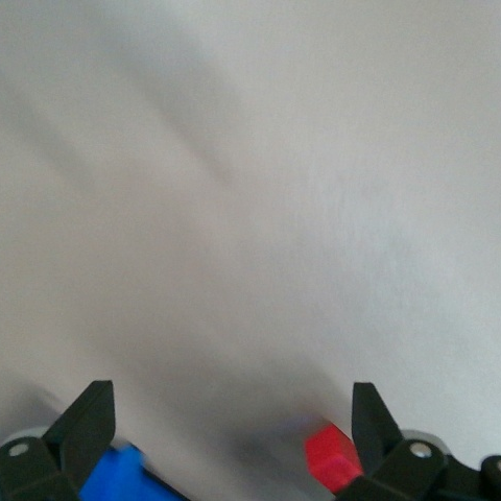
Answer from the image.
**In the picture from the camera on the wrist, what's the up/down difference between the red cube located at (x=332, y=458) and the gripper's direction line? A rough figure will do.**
5 inches down.

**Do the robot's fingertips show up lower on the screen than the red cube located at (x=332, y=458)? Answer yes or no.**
No.

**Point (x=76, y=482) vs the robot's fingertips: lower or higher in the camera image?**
Lower.

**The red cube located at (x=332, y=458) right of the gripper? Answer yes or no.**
Yes.

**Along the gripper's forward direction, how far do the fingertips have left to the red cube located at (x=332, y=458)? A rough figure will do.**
7 inches.

